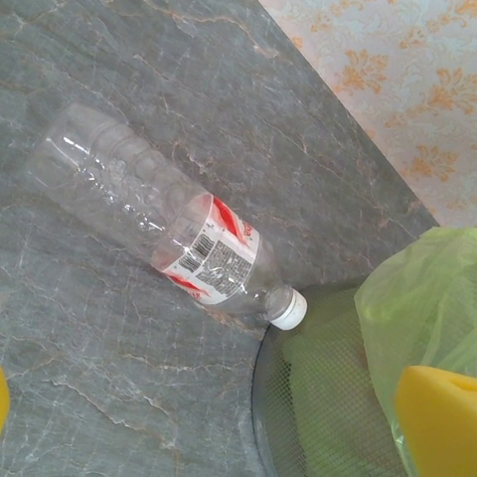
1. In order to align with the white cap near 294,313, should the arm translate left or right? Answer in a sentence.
With the gripper as reference, the white cap near 294,313 sits to the right.
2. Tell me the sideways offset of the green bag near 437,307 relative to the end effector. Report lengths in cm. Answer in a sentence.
To line the gripper up with the green bag near 437,307, it needs to move 12.6 cm to the right.
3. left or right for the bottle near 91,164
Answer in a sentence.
Measured against the claw, the bottle near 91,164 lies left.
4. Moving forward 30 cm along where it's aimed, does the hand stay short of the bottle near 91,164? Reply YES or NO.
NO.
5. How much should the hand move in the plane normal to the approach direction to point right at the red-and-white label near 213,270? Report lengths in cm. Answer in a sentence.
The in-plane displacement from the gripper axis to the red-and-white label near 213,270 amounts to 0.8 cm to the right and 5.8 cm down.
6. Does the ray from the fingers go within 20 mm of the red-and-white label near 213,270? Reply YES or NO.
NO.
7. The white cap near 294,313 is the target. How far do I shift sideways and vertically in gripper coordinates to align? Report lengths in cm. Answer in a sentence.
The in-plane displacement from the gripper axis to the white cap near 294,313 amounts to 7.2 cm to the right and 11.0 cm down.
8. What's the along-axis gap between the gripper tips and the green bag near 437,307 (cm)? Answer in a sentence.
The approach depth from the fingertips to the green bag near 437,307 is about 10.3 cm.
